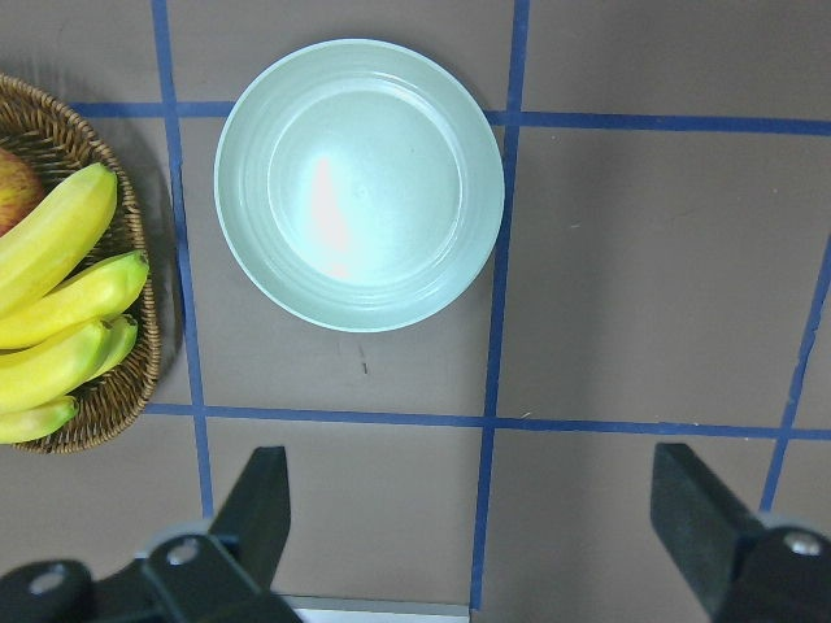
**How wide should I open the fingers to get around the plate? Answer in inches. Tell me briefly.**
I'd estimate 7.7 inches.

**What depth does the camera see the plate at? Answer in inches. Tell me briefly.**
Estimated at 16.8 inches.

